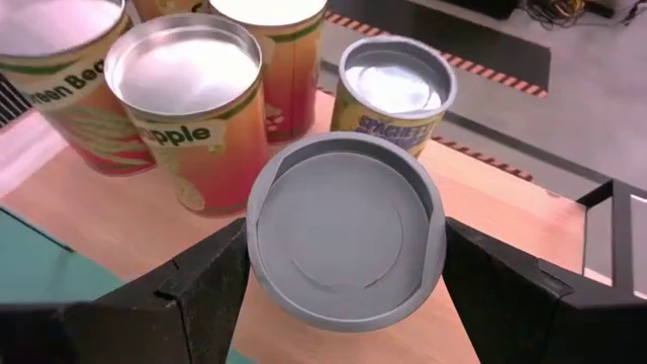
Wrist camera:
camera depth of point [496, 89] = 70 inches
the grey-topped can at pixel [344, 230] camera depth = 4 inches
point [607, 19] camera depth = 88 inches
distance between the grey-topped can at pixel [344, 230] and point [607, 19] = 122 inches
